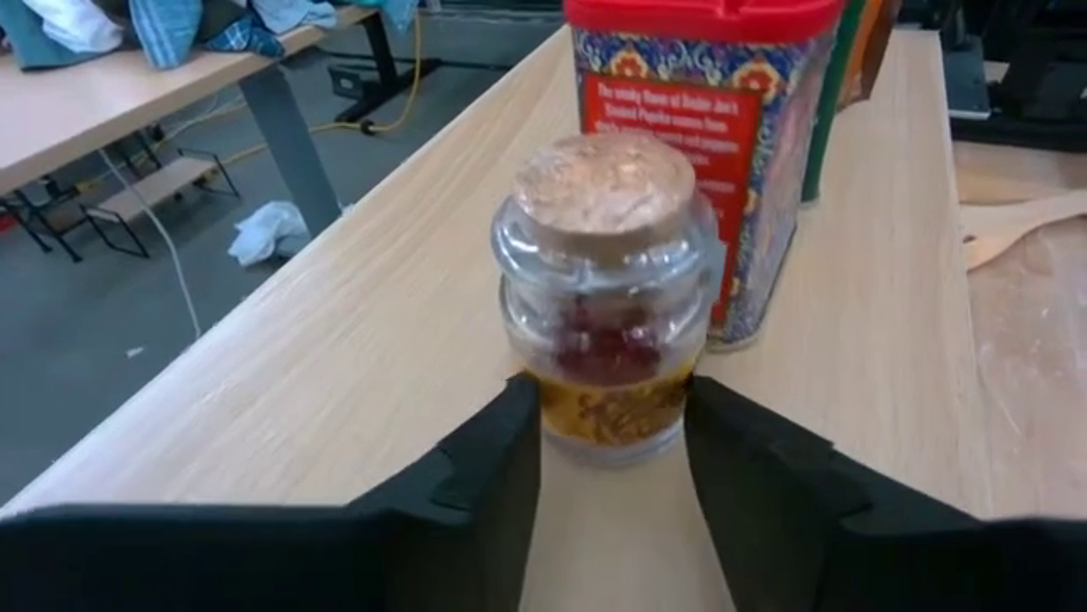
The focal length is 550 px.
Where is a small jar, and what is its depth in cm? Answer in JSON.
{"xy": [608, 254], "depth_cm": 8.5}
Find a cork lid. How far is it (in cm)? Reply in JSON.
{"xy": [605, 186], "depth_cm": 8.9}
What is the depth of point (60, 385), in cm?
154.8
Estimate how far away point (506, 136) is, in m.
0.239
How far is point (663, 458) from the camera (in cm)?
12.1
